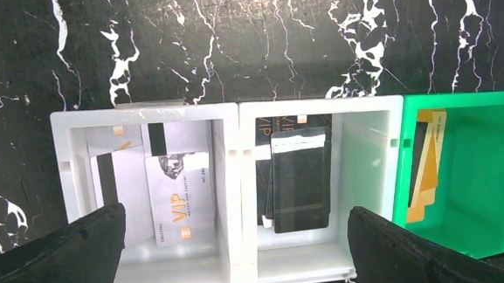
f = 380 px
Moving the white bin near (302, 257) horizontally to reach the green bin near (469, 222): right or left?
Answer: right
Considering only width, is the white bin near (302, 257) narrow enough to pass between fingers opened to 8 centimetres? (Y/N)
Answer: N
